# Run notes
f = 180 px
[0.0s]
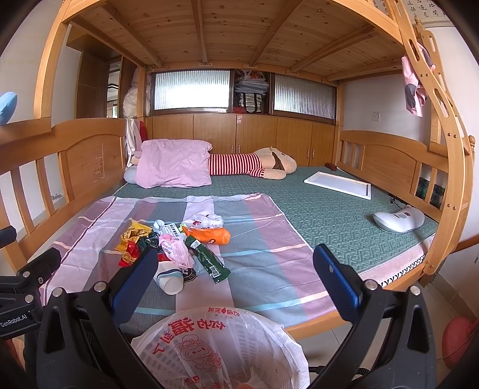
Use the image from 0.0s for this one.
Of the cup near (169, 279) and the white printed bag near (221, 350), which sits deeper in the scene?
the cup
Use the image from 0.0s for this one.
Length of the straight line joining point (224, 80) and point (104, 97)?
2.26 m
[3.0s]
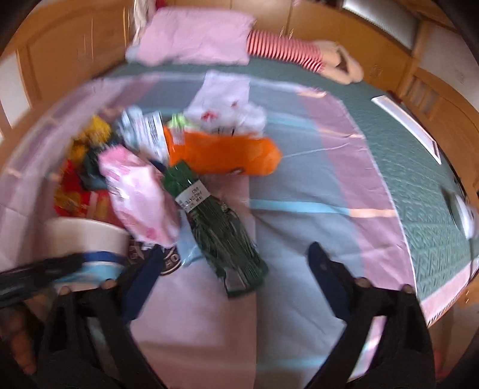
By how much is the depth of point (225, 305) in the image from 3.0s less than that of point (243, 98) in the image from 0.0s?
1.50 m
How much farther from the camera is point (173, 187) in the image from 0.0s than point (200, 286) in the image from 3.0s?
0.90 m
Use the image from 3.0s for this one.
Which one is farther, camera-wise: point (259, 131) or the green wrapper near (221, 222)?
point (259, 131)
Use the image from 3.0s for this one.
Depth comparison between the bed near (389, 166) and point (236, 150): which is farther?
the bed near (389, 166)
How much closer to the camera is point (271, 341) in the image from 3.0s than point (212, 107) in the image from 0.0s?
1.42 m
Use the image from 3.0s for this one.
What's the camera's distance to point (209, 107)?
0.36 m
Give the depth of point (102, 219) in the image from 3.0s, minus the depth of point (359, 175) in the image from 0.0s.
-1.23 m
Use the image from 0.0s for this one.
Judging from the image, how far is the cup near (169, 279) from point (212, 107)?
1.57 m
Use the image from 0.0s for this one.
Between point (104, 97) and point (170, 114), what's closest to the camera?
point (170, 114)
